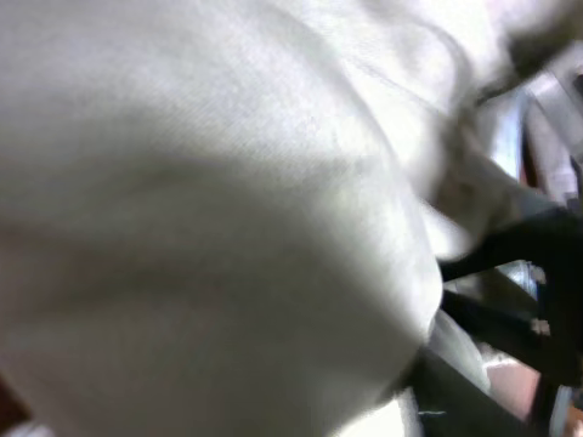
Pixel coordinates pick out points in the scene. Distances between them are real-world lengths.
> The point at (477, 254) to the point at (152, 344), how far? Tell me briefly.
About 5.5 inches, straight-line.
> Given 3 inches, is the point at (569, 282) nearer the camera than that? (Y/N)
N.
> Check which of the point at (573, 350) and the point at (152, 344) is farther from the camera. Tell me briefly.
It would be the point at (573, 350).
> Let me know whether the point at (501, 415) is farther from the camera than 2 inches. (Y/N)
Y.
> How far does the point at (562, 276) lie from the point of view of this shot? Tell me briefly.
About 5.7 inches from the camera.
